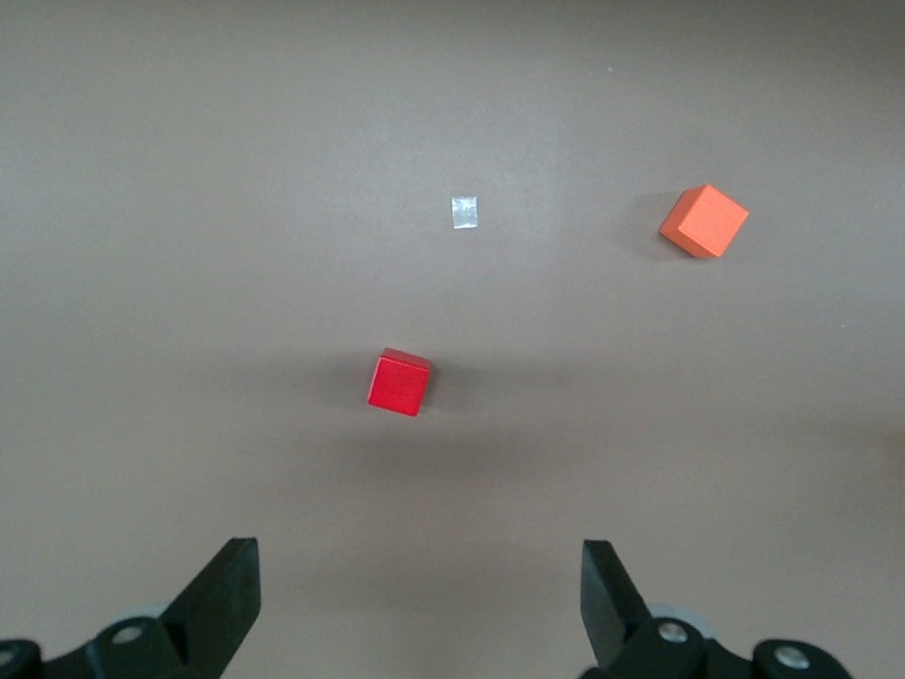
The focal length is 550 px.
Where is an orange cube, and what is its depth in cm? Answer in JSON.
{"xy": [704, 219], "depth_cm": 50.4}
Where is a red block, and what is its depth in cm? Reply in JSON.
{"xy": [400, 375], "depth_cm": 51.7}
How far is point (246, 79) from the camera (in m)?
0.523
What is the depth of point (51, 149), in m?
0.529
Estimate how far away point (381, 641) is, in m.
0.614
